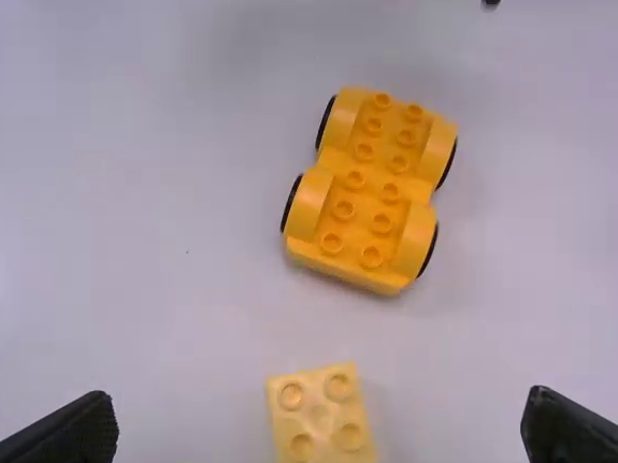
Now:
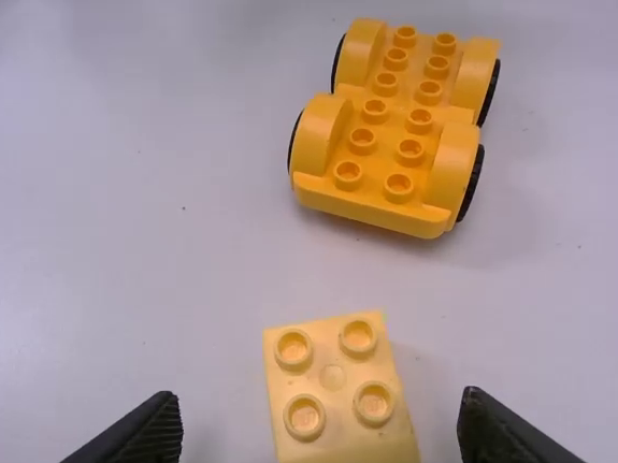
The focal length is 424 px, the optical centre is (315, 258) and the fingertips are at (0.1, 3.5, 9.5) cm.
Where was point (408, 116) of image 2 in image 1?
[382, 189]
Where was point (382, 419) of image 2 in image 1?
[355, 448]
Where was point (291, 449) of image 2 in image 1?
out of view
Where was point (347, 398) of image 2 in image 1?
[330, 432]
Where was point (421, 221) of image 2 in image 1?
[387, 285]
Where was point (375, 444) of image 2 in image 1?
out of view
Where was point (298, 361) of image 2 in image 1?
[296, 405]
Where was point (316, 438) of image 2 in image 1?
[309, 462]
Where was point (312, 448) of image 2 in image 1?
out of view
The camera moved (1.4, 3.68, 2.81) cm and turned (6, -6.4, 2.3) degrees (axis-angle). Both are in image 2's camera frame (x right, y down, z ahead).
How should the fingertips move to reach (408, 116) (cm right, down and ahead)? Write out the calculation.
Same point in image 1: (382, 189)
Lens distortion: small
Corrected for the turn = (382, 189) rotated by (-6, 6.4, -2.3) degrees = (429, 229)
Shift in y = 229 - 116 = 113 px
Pixels from centre = 229 - 258 = -29 px
Depth = (focal length · move down - pixels from centre · move ahead) / shift = (424 · 3.68 - (-29) · 2.81) / 113 = (1560.32 - (-81.49)) / 113 = 1641.81 / 113 = 14.5 cm
Right of the camera = (x - centre x) · depth / focal length = (408 - 315) · 14.5 / 424 = 3.2 cm
Down from the camera = (y - centre y) · depth / focal length = (116 - 258) · 14.5 / 424 = -4.9 cm
From the fingertips = (right, down, depth) - fingertips = (3.2, -4.9, 14.5) - (0.1, 3.5, 9.5) = (3.1, -8.4, 5.0) cm
If I closed now, would that point be between the fingertips? no
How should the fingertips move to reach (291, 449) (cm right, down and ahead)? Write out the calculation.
Same point in image 1: out of view, so can't triangulate
Depth by eye ≈ 9.0 cm
Right of the camera = (x - centre x) · depth / focal length = (291 - 315) · 9.0 / 424 = -0.5 cm
Down from the camera = (y - centre y) · depth / focal length = (449 - 258) · 9.0 / 424 = 4.1 cm
From the fingertips = (right, down, depth) - fingertips = (-0.5, 4.1, 9.0) - (0.1, 3.5, 9.5) = (-0.6, 0.6, -0.5) cm
If I closed now, would that point be between the fingertips? yes
